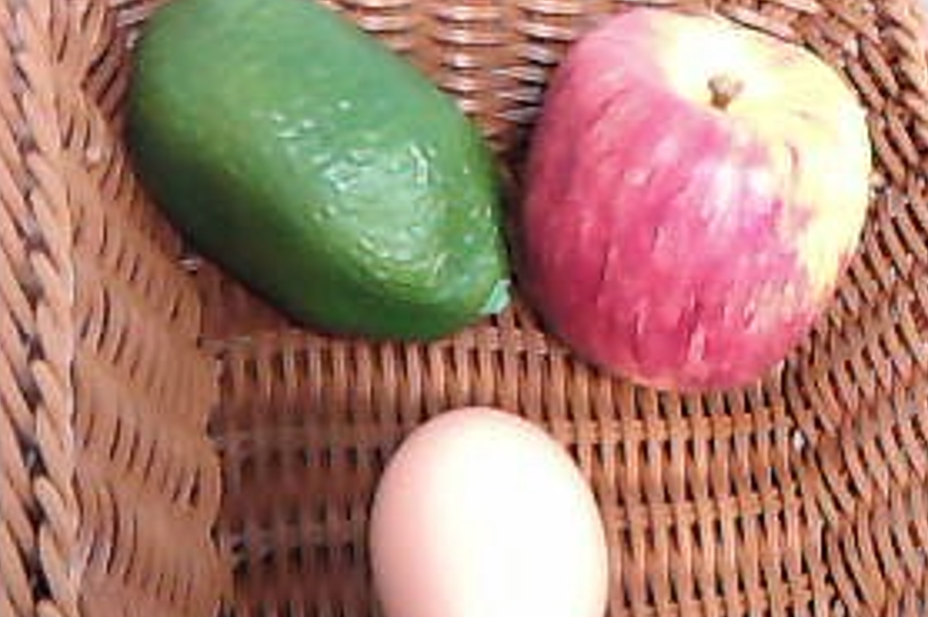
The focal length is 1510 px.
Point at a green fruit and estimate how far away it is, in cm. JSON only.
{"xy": [302, 151], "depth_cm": 28.5}
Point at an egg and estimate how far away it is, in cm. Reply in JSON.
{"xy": [485, 525], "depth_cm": 27.3}
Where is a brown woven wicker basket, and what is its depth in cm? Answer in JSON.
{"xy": [866, 535], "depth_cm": 32.8}
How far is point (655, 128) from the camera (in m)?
0.286
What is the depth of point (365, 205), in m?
0.290
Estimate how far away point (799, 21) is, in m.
0.355
